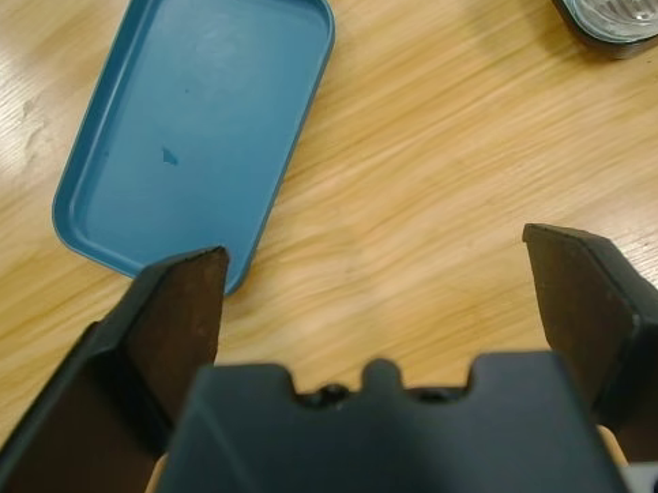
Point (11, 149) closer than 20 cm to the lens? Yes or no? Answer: No.
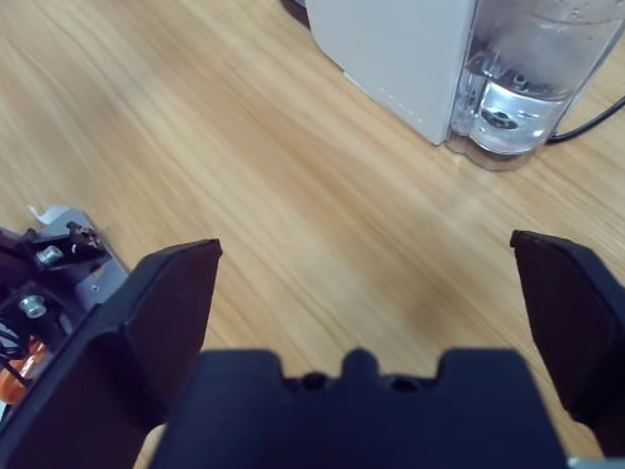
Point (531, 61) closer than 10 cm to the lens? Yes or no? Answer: No.
